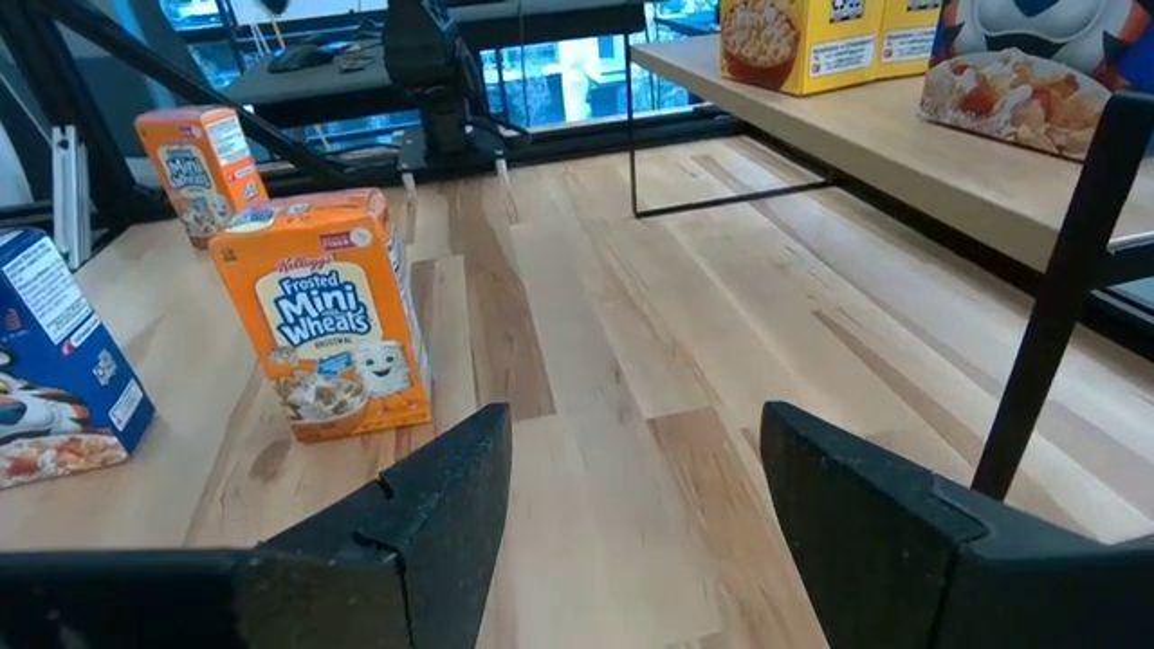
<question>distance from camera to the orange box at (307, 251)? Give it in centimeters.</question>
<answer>26.4 centimeters.</answer>
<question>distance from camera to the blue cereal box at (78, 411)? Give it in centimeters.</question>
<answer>29.3 centimeters.</answer>
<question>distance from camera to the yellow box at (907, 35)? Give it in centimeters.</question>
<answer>27.3 centimeters.</answer>
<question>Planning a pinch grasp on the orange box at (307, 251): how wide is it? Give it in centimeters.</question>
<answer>7.7 centimeters.</answer>
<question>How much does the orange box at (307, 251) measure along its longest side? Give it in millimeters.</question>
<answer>128 millimeters.</answer>
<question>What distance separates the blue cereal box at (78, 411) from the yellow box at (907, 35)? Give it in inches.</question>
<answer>17.6 inches.</answer>
